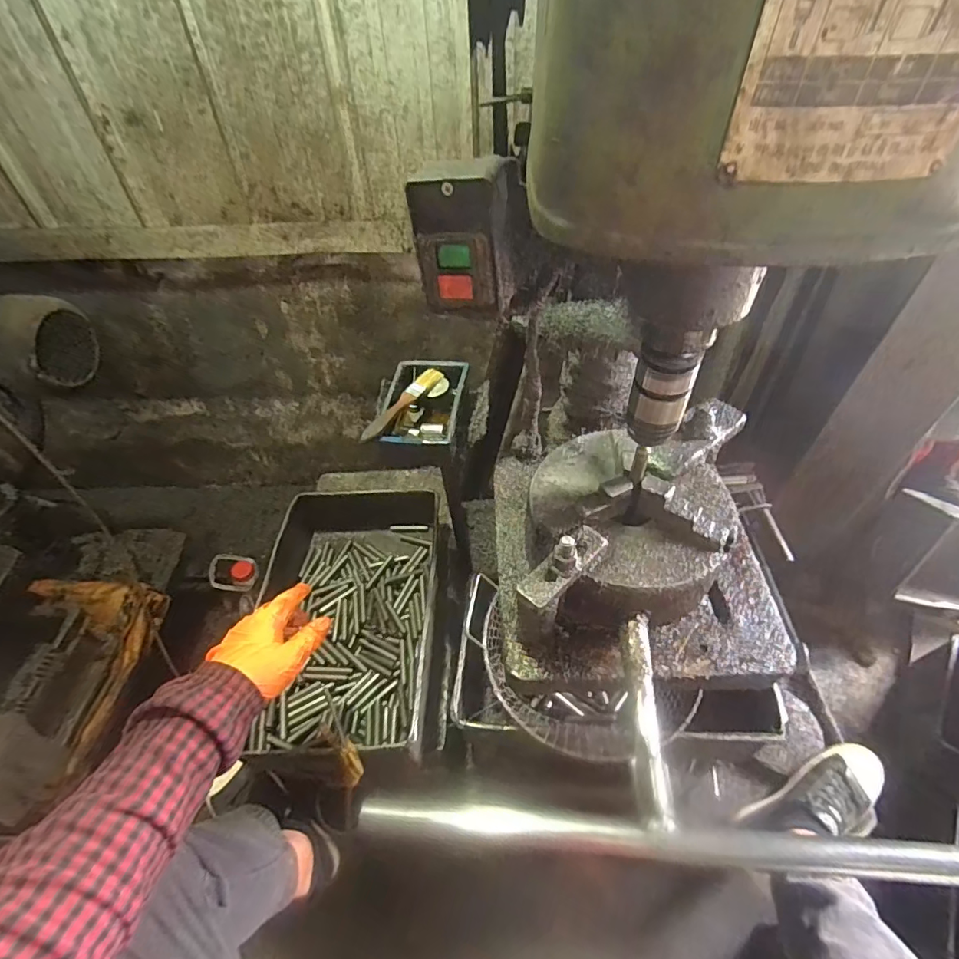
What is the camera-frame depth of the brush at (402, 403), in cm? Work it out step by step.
Edge pixels: (360, 439), (447, 381)
Physical span across the view ≈ 13.3 cm
Span in pixels = √((447 − 360)² + (439 − 381)²) = 105 px
Focal length ≈ 510 px
Depth = focal length × physical span ÷ span in pixels = 510 × 13.3 ÷ 105 = 64.6 cm
